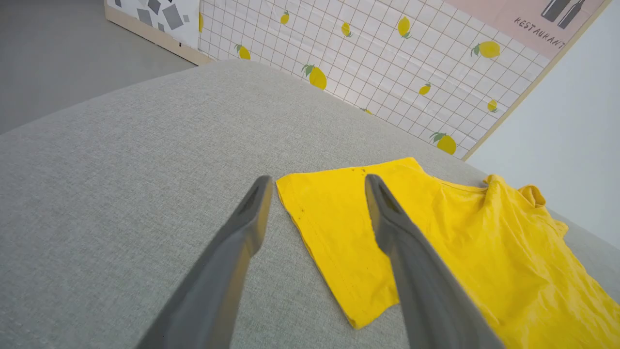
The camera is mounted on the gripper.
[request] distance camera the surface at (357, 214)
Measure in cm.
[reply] About 23.2 centimetres
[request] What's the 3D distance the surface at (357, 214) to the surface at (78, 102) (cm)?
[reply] About 93.0 centimetres
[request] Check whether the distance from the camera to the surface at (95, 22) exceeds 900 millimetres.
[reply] Yes
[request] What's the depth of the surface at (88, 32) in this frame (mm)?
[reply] About 1003 millimetres
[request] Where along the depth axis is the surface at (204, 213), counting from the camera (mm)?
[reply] About 191 millimetres
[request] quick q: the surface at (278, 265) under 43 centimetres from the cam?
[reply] Yes
